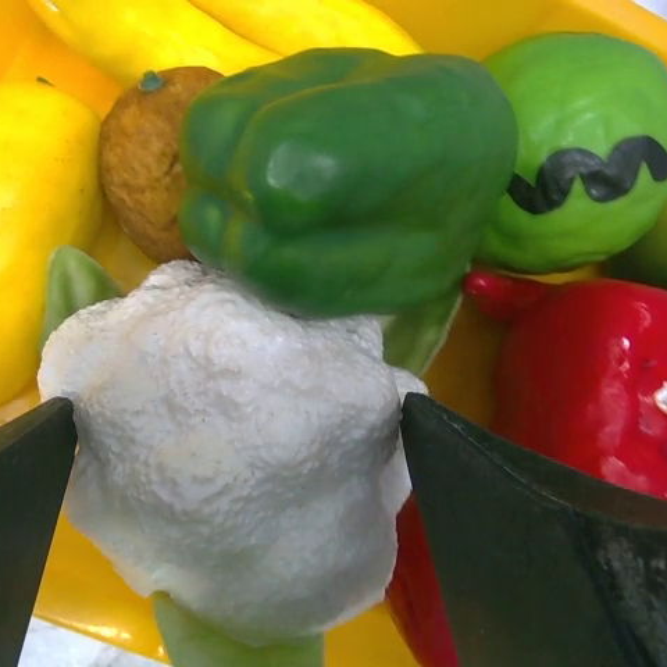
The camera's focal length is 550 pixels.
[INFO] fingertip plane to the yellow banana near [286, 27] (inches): 4.7
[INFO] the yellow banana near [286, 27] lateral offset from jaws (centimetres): 1.6 to the right
